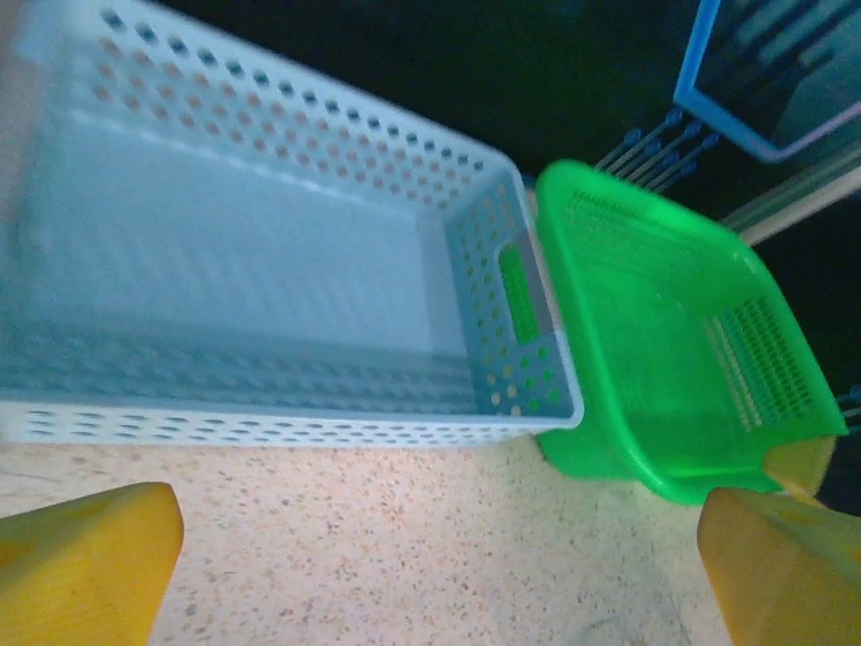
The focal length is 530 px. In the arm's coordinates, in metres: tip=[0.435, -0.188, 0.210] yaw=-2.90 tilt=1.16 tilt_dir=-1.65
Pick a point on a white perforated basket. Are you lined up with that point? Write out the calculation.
White perforated basket: at (252, 259)
Going straight down, the gripper lands at: (178, 598)
Error right in the image ≈ -0.007 m, ignoring height (the point only appears right of the landing spot because of the viewpoint)
Error up in the image ≈ 0.186 m
Image right, in the arm's axes = (cos(yaw), sin(yaw)) = (cos(-2.90), sin(-2.90)) = (-0.971, -0.239)
Image up, in the arm's axes = (-sin(yaw), cos(yaw)) = (0.239, -0.971)
Move = error right × image right + error up × image up = -0.007 × (-0.971, -0.239) + 0.186 × (0.239, -0.971) = (0.051, -0.179) m
Target = tip + move = (0.435, -0.188) + (0.051, -0.179) = (0.486, -0.367) m
Length of the move = √(0.051² + (-0.179)²) = 0.186 m
Lined up (within 0.02 m)? 0.186 ≥ 0.02, so no
